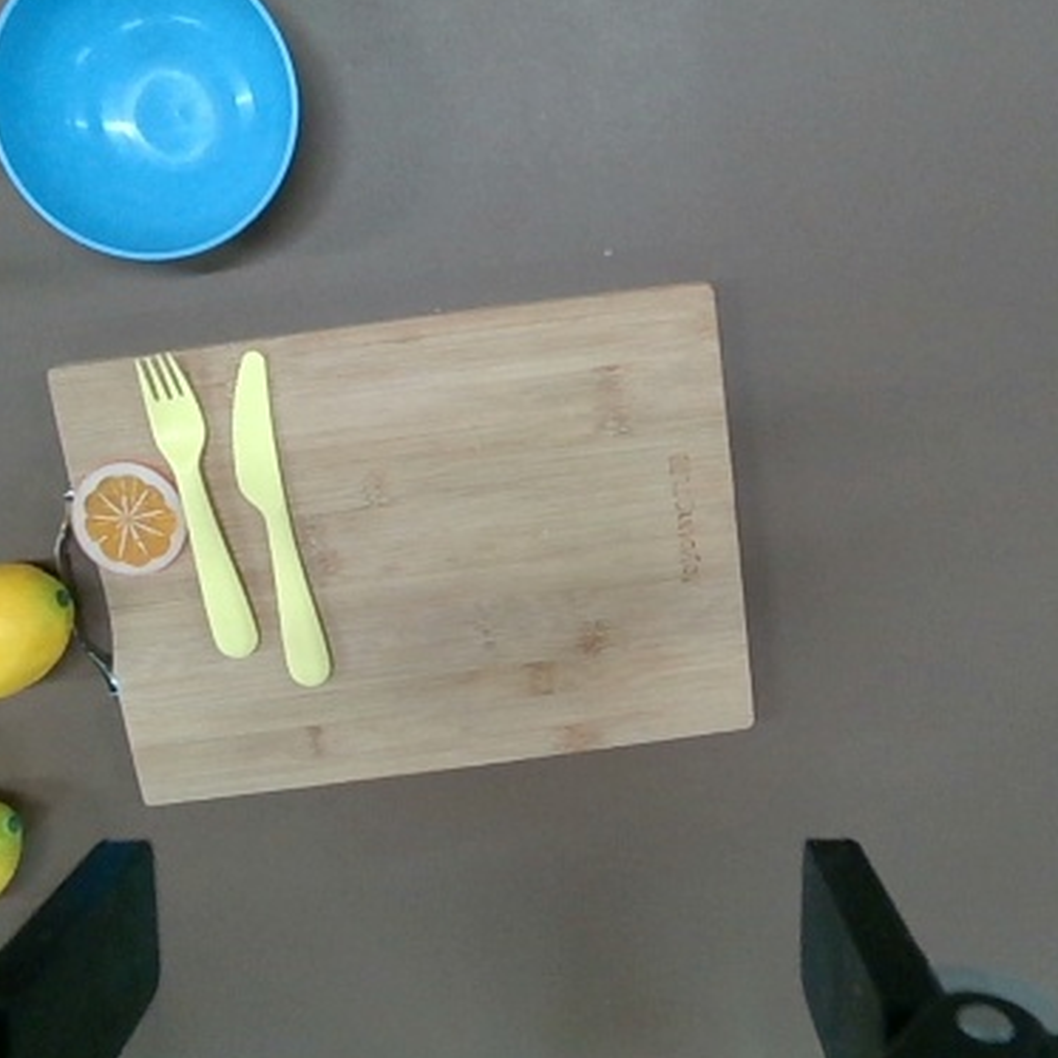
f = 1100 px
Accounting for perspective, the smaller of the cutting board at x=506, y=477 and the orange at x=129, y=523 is the orange.
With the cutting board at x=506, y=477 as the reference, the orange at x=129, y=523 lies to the left in the picture.
